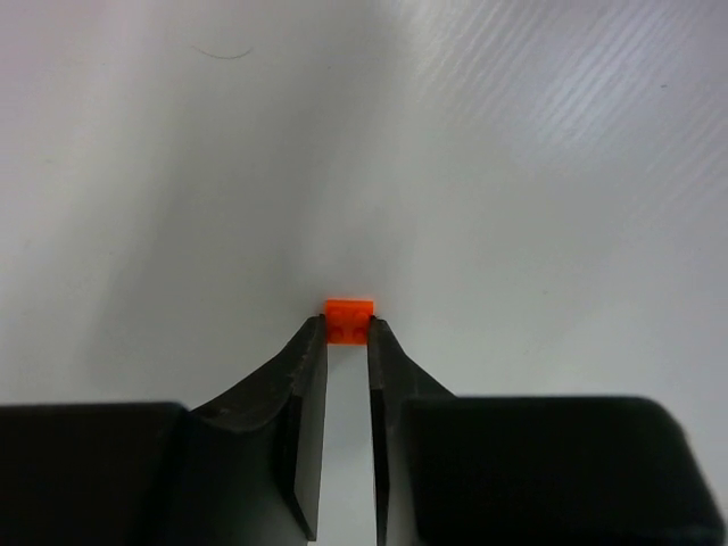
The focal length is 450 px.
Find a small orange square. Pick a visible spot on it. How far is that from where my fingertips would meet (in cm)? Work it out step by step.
Where the fingertips would meet: at (348, 329), depth ≈ 14.9 cm
Small orange square: at (347, 315), depth ≈ 14.5 cm
Ahead = object depth - fingertip depth = 14.5 - 14.9 = -0.4 cm
Right of the fingertips ≈ 0.0 cm
Down from the fingertips ≈ -0.5 cm
Total distance = sqrt(ahead^2 + right^2 + down^2) = sqrt((-0.4)^2 + 0.0^2 + (-0.5)^2) = 0.6 cm
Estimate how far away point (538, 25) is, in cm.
11.2
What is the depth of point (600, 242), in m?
0.143
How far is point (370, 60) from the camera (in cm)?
11.4
